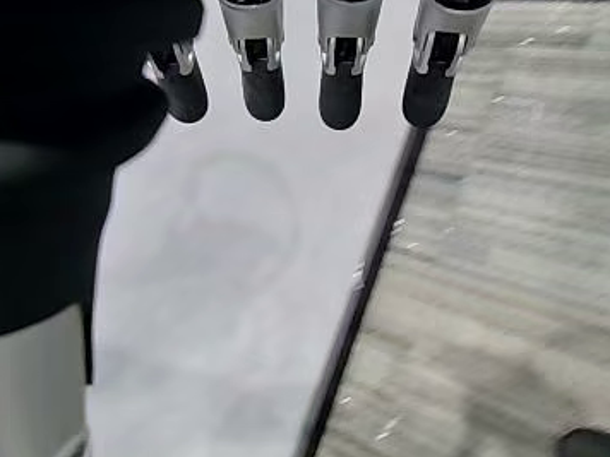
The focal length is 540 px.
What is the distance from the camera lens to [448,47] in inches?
5.50

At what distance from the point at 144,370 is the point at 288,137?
242 mm

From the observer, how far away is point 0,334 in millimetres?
64

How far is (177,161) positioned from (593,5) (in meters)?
0.569

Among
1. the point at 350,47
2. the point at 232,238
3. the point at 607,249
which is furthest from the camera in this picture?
the point at 607,249

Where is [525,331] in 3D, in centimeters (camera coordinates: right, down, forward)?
(25.0, 11.7, 62.1)

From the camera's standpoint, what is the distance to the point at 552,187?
2.121 feet

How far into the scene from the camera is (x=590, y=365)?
22.83 inches

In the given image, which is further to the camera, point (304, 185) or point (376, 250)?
point (376, 250)

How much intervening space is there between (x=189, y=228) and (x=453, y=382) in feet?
1.278

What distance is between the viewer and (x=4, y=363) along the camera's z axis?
0.214 ft

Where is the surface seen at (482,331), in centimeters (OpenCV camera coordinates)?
(21.0, 12.2, 64.6)

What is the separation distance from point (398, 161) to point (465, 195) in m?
0.098

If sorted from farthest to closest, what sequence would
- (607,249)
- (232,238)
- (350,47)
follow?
(607,249) → (232,238) → (350,47)

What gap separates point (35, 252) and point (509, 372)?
0.633 metres

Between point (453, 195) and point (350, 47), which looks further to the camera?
point (453, 195)

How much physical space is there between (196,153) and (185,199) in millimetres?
37

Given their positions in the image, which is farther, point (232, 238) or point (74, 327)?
point (232, 238)

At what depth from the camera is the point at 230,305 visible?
19.83 inches

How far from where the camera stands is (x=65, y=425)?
2.97 inches

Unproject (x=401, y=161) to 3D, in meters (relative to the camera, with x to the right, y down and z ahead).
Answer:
(0.123, -0.086, 0.697)

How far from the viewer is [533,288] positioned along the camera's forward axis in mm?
628

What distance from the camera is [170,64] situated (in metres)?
0.135
